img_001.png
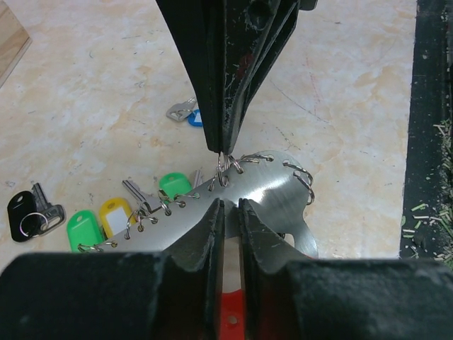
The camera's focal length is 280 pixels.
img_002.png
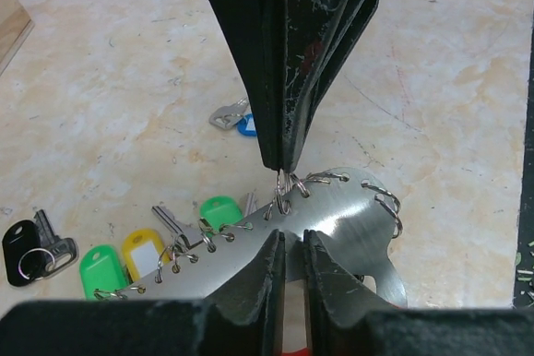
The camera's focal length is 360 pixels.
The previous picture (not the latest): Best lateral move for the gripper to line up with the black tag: left.
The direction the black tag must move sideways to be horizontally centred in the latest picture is right.
